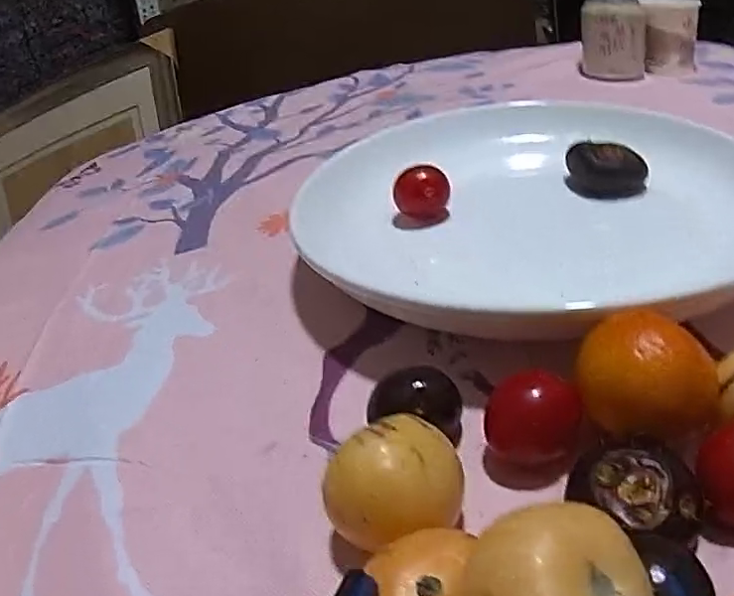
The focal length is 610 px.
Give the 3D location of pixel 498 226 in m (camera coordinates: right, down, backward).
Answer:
(0.067, -0.038, -0.313)

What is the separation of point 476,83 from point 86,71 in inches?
45.29

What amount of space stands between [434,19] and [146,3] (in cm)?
69.2

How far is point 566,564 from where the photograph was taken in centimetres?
9.9

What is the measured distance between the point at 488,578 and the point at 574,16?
1.403 m

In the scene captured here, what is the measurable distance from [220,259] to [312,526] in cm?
21.2

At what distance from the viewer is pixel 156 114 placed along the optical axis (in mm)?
1336

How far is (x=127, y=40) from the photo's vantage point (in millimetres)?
1382

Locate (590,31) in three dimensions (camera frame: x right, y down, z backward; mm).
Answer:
(206, -283, -555)

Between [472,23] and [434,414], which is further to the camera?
[472,23]

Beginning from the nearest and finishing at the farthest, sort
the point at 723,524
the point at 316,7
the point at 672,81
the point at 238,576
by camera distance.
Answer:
the point at 723,524
the point at 238,576
the point at 672,81
the point at 316,7

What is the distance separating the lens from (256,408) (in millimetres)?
242

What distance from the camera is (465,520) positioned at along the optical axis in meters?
0.177

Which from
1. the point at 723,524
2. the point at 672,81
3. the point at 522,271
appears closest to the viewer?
the point at 723,524

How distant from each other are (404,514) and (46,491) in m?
0.168

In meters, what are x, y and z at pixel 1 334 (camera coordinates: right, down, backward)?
(-0.246, 0.008, -0.356)

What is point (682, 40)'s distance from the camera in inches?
21.48

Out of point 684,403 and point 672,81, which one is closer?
point 684,403

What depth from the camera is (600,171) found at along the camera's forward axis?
31.4 cm

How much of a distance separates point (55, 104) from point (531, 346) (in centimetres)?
146.6

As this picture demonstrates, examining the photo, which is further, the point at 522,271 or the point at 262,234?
the point at 262,234

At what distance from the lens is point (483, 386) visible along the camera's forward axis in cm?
22.4

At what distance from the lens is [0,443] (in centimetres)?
26.1
